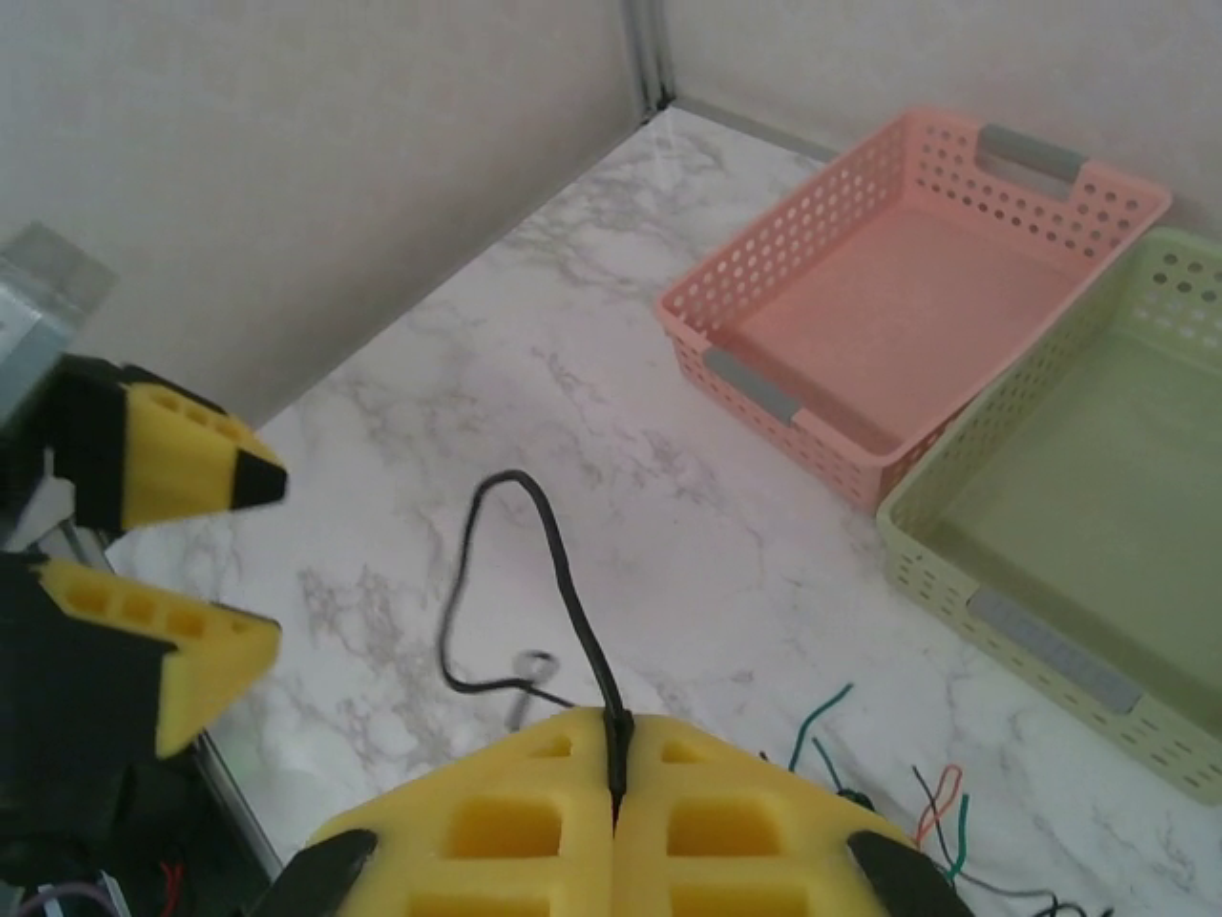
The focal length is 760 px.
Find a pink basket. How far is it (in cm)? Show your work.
Position in the image: (846, 325)
Opposite edges: (748, 423), (1028, 135)
Size in pixels = √((1028 - 748)² + (423 - 135)²) = 402 px
Real size ≈ 29.6 cm
Depth = focal length × real size / size in pixels = 760 × 29.6 / 402 = 56.0 cm
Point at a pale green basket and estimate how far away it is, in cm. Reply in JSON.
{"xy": [1054, 530], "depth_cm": 46.5}
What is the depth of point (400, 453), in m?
0.619
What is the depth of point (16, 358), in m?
0.184
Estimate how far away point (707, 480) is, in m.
0.543
